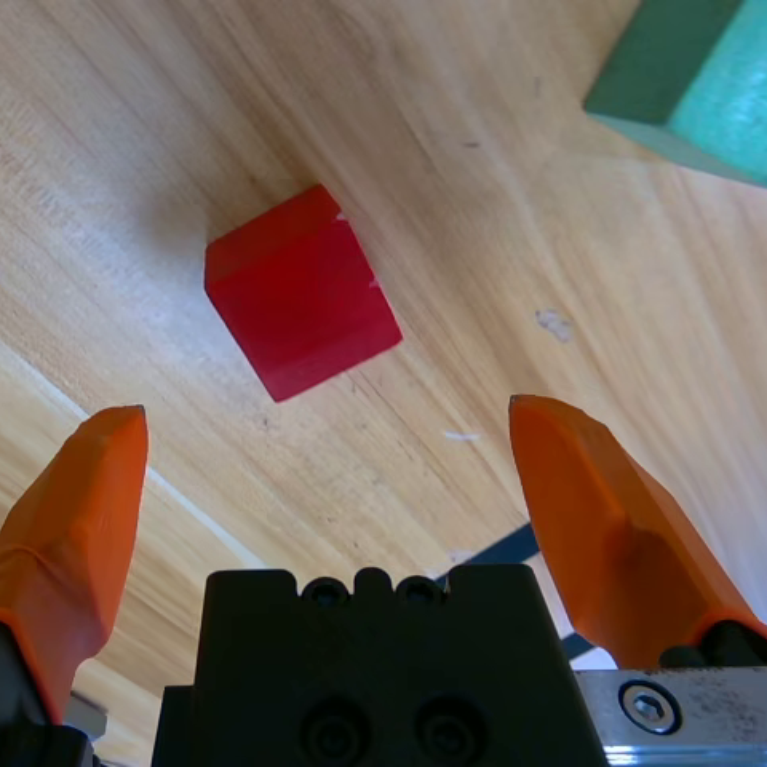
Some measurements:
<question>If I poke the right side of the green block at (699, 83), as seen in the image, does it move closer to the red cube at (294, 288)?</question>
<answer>yes</answer>
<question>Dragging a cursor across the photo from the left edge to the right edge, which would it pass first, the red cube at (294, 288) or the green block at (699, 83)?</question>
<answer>the red cube</answer>
